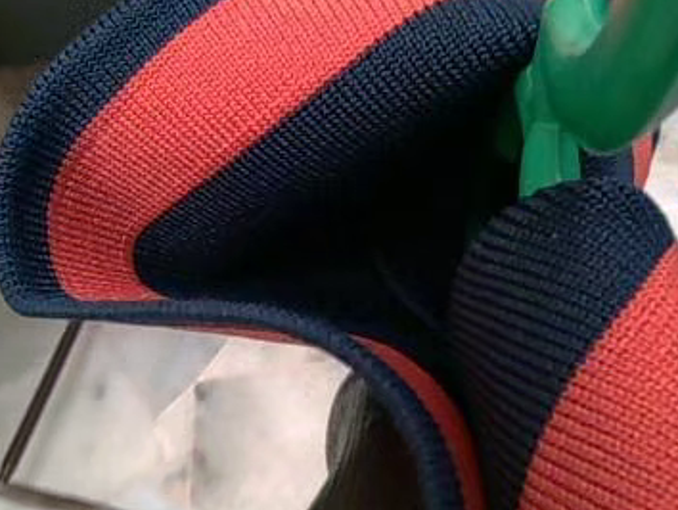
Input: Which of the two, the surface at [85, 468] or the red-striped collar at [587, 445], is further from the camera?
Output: The surface at [85, 468].
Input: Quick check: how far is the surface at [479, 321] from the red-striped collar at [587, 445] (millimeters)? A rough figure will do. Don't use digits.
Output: Fourteen millimetres.
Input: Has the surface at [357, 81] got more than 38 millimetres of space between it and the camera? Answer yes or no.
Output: Yes.
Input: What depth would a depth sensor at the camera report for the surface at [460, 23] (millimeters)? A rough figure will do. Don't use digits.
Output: Seventy-one millimetres.
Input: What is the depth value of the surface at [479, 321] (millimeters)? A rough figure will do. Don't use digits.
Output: Sixty-one millimetres.
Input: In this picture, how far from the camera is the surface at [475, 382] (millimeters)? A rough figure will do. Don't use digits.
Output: Sixty millimetres.
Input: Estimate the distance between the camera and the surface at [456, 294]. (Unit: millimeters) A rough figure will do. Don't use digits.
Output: Sixty-four millimetres.
